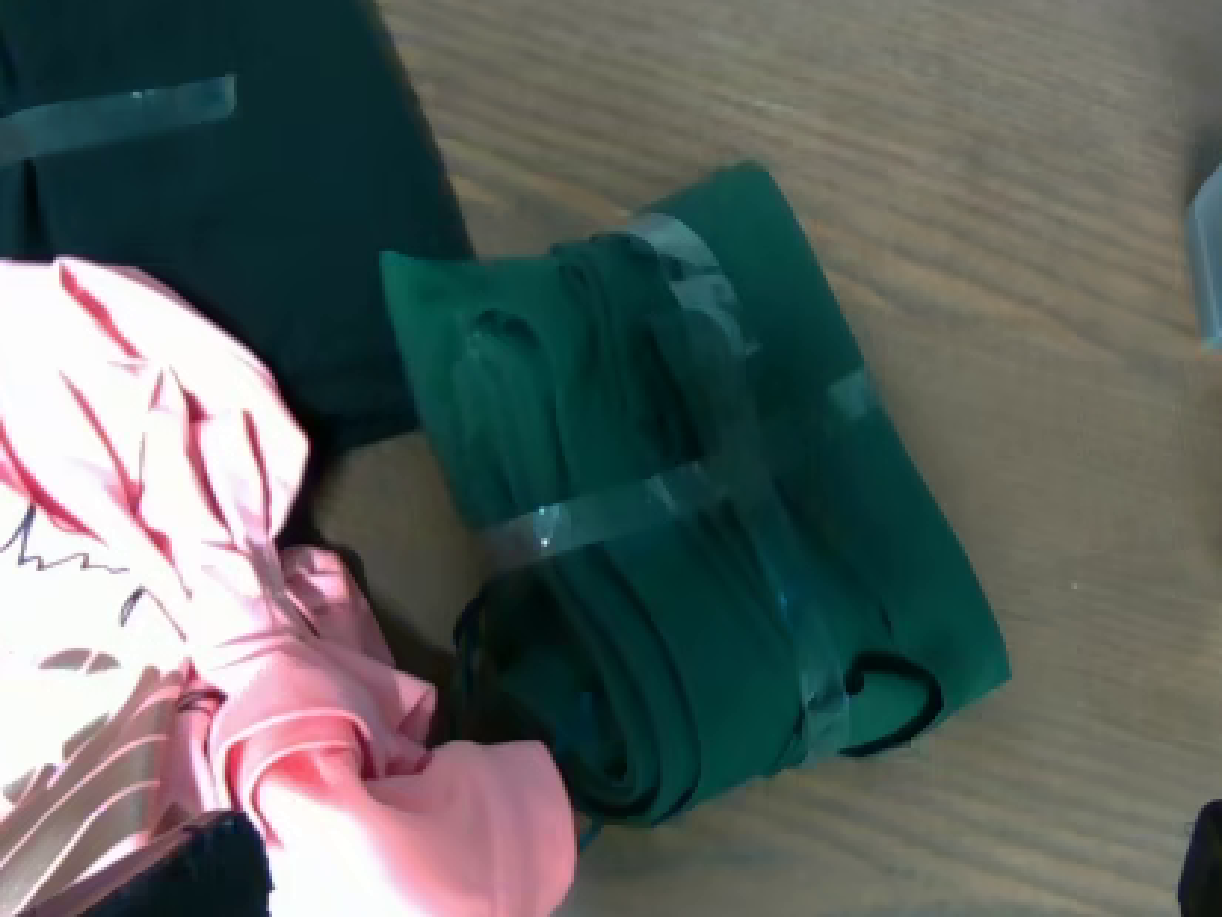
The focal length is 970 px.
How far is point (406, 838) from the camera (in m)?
0.20
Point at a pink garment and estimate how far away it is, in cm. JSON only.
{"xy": [63, 672], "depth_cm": 22.1}
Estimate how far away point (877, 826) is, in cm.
27.7
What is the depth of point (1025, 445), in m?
0.32
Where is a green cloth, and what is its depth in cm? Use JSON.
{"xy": [575, 377], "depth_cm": 24.4}
